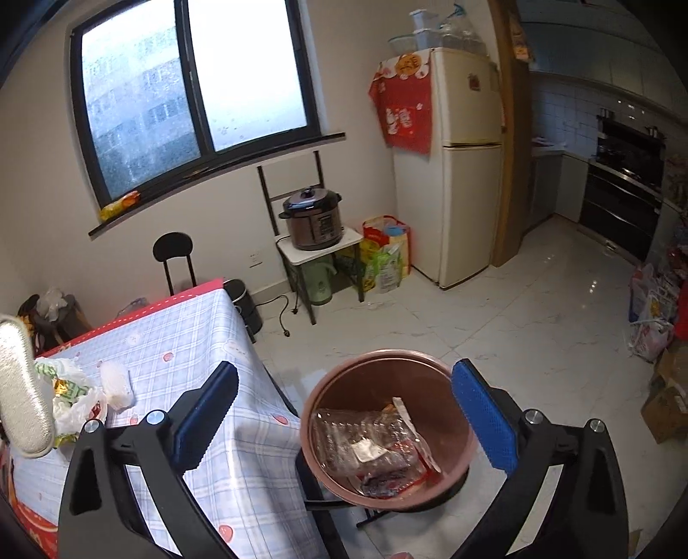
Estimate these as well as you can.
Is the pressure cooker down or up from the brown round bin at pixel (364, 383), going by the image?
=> Up
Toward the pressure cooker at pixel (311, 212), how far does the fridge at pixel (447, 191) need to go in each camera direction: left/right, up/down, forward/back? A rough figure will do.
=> Left 66 centimeters, down 14 centimeters, back 3 centimeters
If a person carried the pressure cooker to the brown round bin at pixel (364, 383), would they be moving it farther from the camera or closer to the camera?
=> Closer
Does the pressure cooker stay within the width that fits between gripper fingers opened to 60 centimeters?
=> Yes
